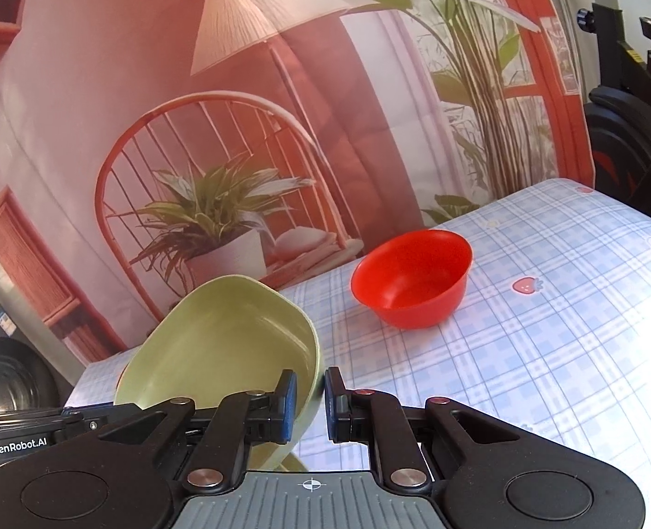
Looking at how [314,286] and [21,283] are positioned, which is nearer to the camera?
[314,286]

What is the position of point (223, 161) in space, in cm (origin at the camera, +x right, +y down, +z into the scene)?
(-15.4, -16.1, 50.1)

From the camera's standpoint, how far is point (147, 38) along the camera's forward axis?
0.39 metres

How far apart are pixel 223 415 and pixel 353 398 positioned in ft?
0.13

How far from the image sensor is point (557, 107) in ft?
1.51

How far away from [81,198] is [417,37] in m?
0.61

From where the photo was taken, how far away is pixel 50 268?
55.1 centimetres

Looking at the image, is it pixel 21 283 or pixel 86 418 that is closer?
pixel 86 418

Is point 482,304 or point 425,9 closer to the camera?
point 482,304

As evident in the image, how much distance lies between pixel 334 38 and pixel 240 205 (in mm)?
299

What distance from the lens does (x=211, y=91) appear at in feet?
1.46

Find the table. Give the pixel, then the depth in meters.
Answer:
(555, 341), 0.228 meters

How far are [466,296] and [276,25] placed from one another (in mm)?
432

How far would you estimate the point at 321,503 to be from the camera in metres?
0.05

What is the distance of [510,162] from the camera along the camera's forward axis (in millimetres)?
524

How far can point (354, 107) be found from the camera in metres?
0.48

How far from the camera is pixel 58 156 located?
0.45 metres

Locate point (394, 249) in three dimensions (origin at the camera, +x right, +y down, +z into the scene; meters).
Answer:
(0.072, -0.017, 0.361)

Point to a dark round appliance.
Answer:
[5,379]
